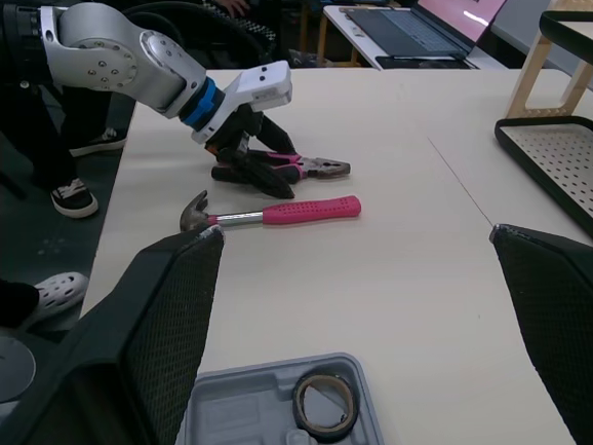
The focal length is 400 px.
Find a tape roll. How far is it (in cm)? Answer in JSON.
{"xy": [315, 430], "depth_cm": 25.8}
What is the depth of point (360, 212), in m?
0.436
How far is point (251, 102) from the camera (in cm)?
40.9
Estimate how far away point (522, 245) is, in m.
0.088
